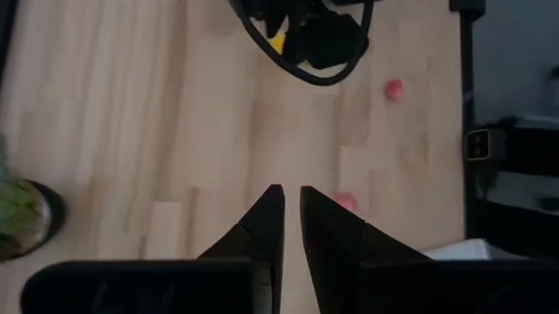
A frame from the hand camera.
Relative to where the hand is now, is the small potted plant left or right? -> Left, that's it.
